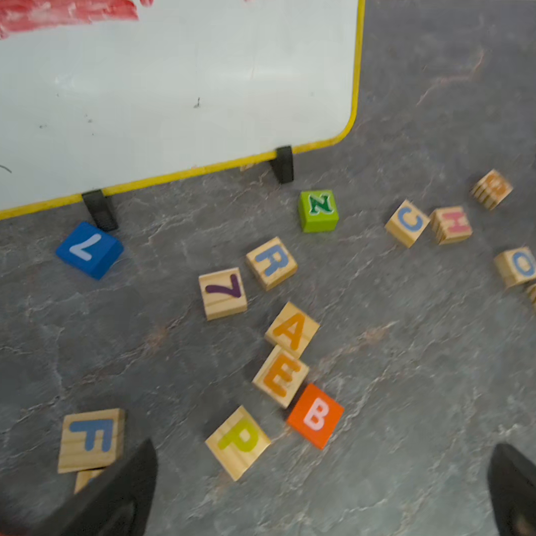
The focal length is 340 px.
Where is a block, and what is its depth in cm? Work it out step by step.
Position in the image: (239, 440)
Edges: (221, 425), (254, 459)
Apparent size = sqrt((254 - 221)^2 + (459 - 425)^2) = 47 px
Actual size ≈ 2.9 cm
Distance = focal length * actual size / apparent size = 340 * 2.9 / 47 = 21.0 cm
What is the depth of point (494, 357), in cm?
28.9
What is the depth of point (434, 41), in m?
0.448
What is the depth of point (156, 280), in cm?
25.5
